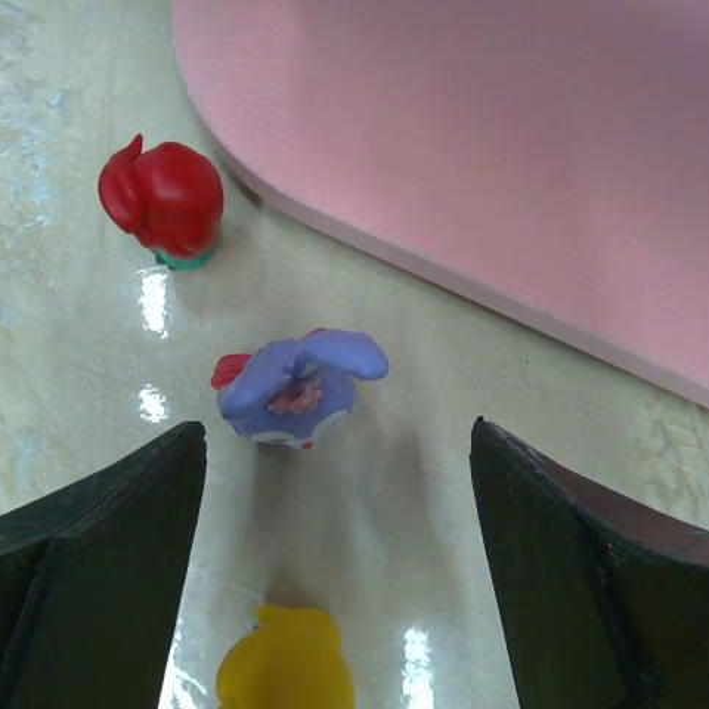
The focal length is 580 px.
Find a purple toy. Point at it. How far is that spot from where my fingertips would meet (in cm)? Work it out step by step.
Where the fingertips would meet: pixel (335, 433), depth ≈ 14.9 cm
Purple toy: pixel (285, 392), depth ≈ 14.3 cm
Forward = object depth − fingertip depth = 14.3 − 14.9 = -0.6 cm
Right of the fingertips ≈ -1.2 cm
Down from the fingertips ≈ -1.1 cm
Total distance = √(forward² + right² + down²) = √((-0.6)² + (-1.2)² + (-1.1)²) = 1.7 cm
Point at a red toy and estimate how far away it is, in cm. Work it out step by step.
Position in the image: (160, 192)
Opposite edges: (118, 151), (216, 241)
Apparent size = √((216 − 118)² + (241 − 151)²) = 133 px
Real size ≈ 3.9 cm
Depth = focal length × real size / apparent size = 580 × 3.9 / 133 = 17.0 cm
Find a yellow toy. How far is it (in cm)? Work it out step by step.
Position in the image: (288, 665)
Opposite edges: (226, 657), (341, 657)
Apparent size = 341 − 226 = 115 px
Real size ≈ 3.0 cm
Depth = focal length × real size / apparent size = 580 × 3.0 / 115 = 15.1 cm
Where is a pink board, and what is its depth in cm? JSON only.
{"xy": [581, 163], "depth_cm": 20.1}
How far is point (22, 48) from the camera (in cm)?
23.3
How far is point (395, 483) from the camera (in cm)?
20.2
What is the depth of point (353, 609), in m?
0.192
